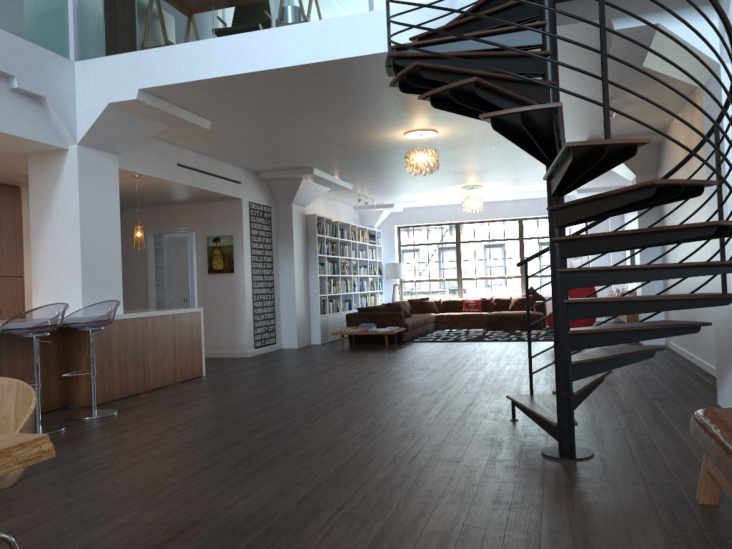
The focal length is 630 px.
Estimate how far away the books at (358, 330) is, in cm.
1092.8
